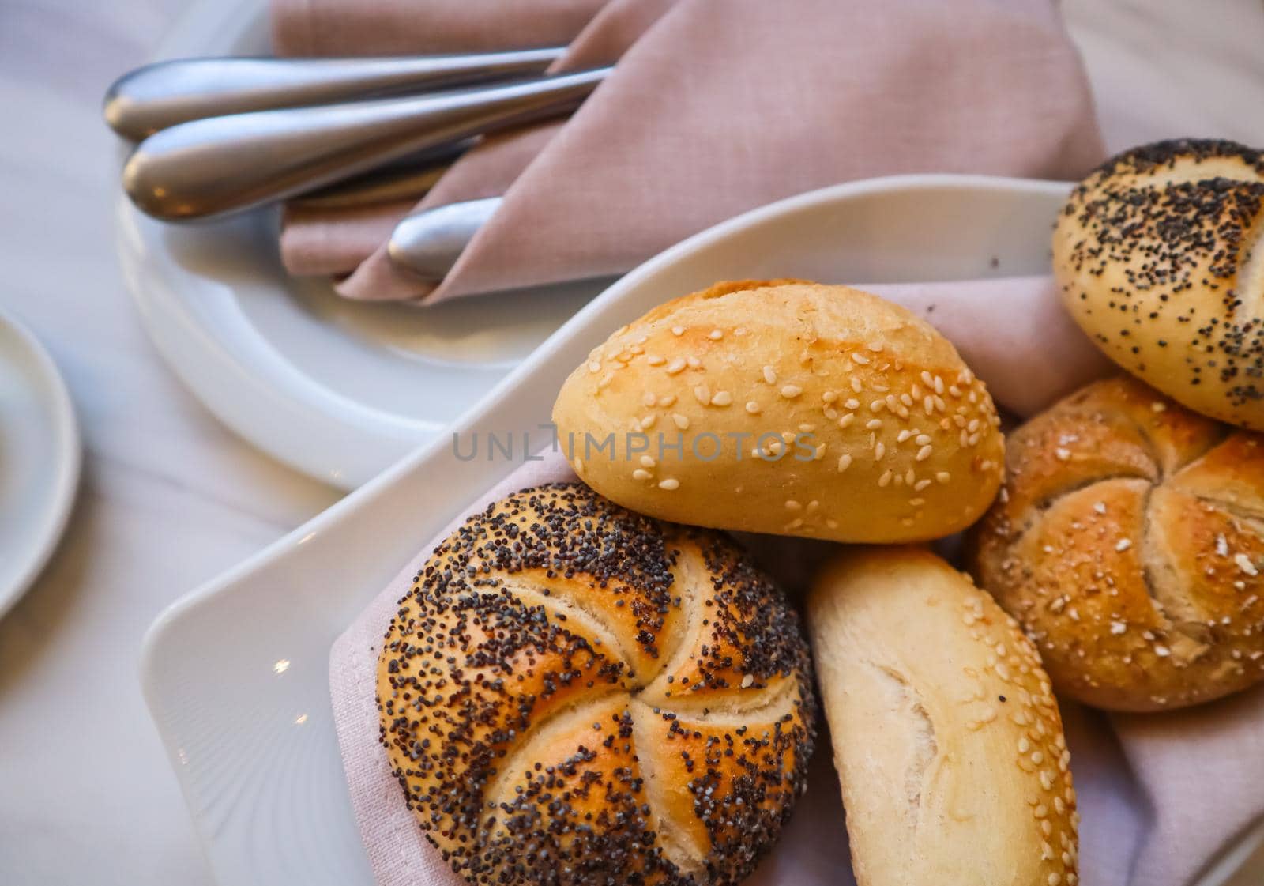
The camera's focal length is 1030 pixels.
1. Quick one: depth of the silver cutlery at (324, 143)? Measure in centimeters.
The silver cutlery at (324, 143) has a depth from the camera of 25.6 centimeters.
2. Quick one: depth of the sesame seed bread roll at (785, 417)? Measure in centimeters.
The sesame seed bread roll at (785, 417) has a depth from the camera of 19.1 centimeters.
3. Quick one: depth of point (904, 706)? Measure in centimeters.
Point (904, 706) has a depth from the camera of 19.8 centimeters.
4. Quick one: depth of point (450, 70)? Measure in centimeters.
Point (450, 70) has a depth from the camera of 27.0 centimeters.
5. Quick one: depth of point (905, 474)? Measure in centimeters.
Point (905, 474) has a depth from the camera of 19.9 centimeters.
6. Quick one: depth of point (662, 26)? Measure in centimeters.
Point (662, 26) has a depth from the camera of 26.0 centimeters.
